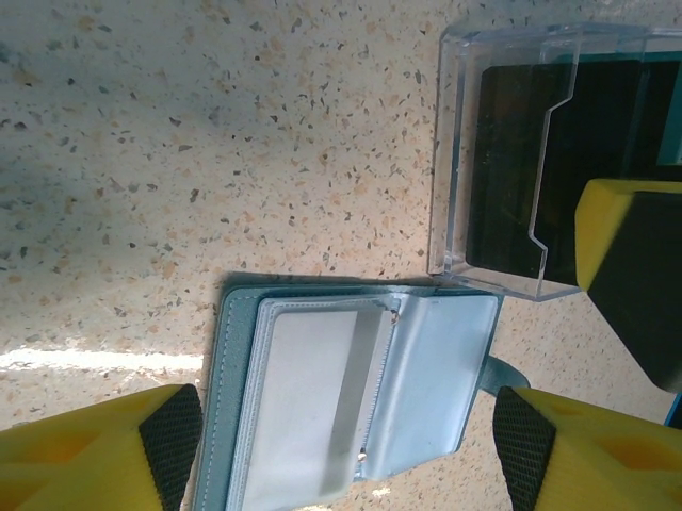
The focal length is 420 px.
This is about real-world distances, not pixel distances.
From the spot at [299, 35] to the spot at [104, 294] it is 9.9 centimetres.
Straight-line distance, the spot at [177, 490] to the spot at [330, 393]: 8.9 centimetres.
The picture puts the spot at [53, 169] at a depth of 10.6 centimetres.
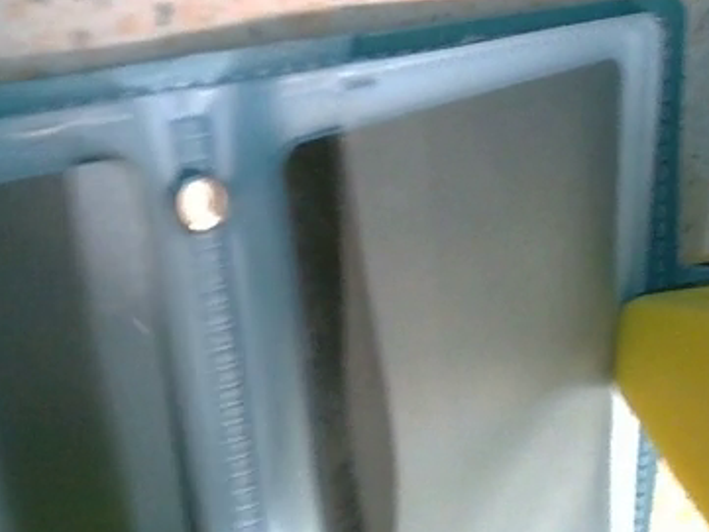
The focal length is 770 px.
From the spot at [584, 124] to the spot at [317, 132] it is 4.3 centimetres.
Straight-line distance, the spot at [217, 65] to the spot at [158, 438]: 4.1 centimetres.
The picture puts the spot at [501, 130] at a depth of 10.1 centimetres.
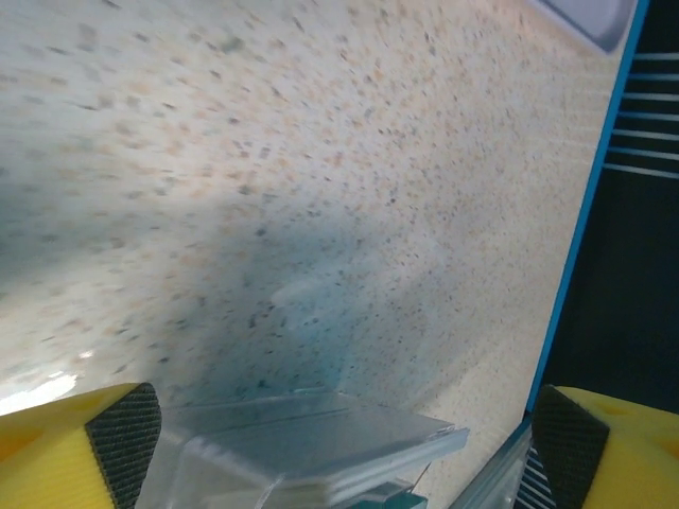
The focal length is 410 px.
From the spot at [197, 276] to the spot at [593, 439] it is 11.6 centimetres.
Straight-line distance, the spot at [296, 361] to the spot at [405, 84]: 13.2 centimetres.
The picture puts the spot at [215, 264] at a depth of 14.2 centimetres.
